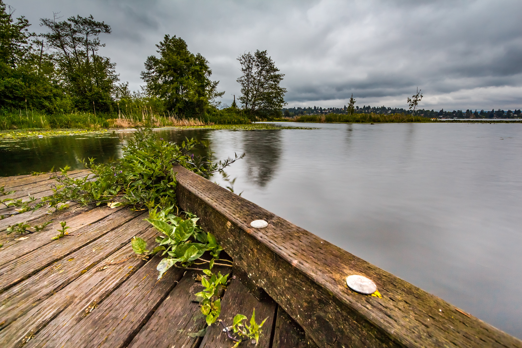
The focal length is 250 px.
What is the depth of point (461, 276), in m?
1.081
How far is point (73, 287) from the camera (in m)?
0.828
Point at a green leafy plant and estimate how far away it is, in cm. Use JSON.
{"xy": [135, 174], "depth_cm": 129.2}
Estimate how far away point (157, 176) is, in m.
1.273
